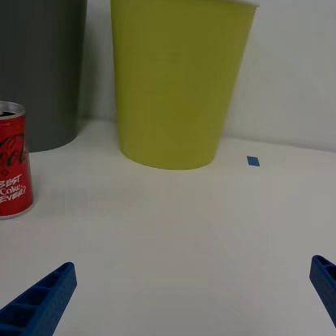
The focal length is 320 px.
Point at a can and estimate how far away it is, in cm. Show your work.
Location: (14, 161)
Opposite edges: (17, 104), (17, 214)
Size in pixels = 214 - 104 = 110 px
Actual size ~ 10.7 cm
Distance from the camera = focal length * actual size / size in pixels = 320 * 10.7 / 110 = 31.1 cm
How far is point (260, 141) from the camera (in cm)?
62.7
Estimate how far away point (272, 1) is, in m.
0.511
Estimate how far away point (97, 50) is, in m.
0.550
